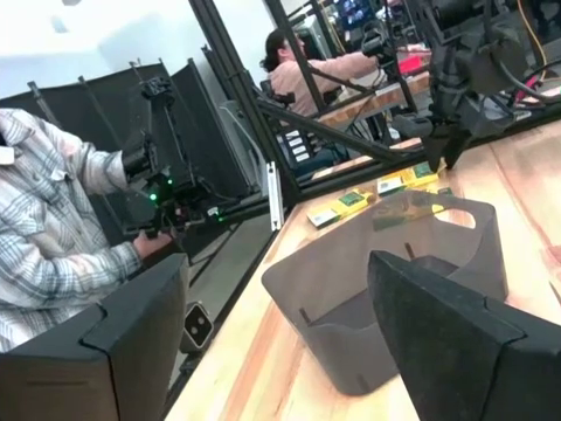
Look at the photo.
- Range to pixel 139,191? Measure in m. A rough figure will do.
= 0.74
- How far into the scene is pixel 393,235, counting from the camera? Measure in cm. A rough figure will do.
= 43
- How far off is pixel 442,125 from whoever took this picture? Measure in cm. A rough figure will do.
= 56
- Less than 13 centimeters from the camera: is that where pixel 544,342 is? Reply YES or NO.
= YES
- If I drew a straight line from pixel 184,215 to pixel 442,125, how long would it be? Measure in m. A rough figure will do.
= 0.50
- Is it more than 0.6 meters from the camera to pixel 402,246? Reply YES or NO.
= NO
